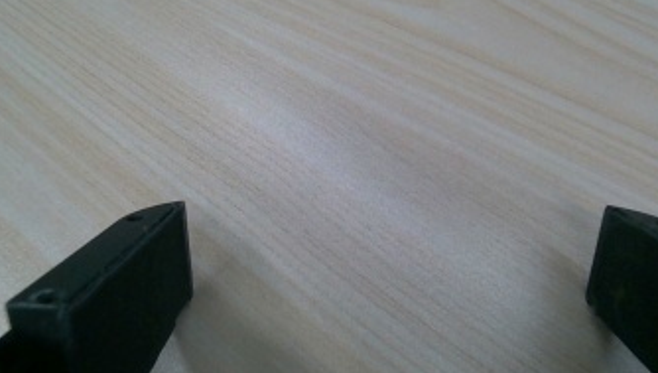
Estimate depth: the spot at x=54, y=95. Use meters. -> Around 0.128 meters.
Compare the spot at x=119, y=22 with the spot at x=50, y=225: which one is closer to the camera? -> The spot at x=50, y=225.
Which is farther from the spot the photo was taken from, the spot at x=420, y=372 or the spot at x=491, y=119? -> The spot at x=491, y=119.
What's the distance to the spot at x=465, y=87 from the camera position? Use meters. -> Around 0.125 meters.
